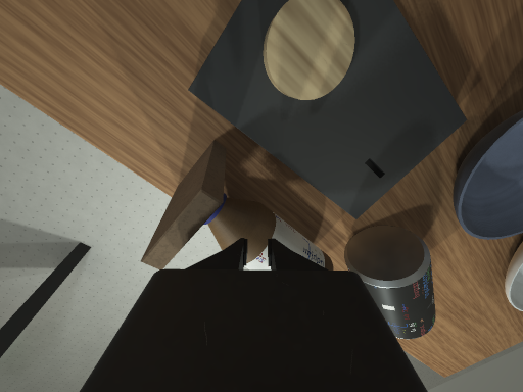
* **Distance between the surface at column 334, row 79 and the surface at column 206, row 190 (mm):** 107 mm
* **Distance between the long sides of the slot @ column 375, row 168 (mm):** 6 mm
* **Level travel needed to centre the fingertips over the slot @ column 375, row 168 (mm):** 113 mm
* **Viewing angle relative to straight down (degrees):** 30°
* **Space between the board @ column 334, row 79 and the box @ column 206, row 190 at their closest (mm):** 21 mm
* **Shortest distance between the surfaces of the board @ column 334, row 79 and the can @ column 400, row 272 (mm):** 32 mm
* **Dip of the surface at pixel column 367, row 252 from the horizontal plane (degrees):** 90°
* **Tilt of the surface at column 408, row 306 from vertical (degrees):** 82°
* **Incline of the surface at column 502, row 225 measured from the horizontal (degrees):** 57°
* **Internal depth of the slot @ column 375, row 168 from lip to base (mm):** 11 mm
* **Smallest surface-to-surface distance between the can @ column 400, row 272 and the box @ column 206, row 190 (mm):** 159 mm
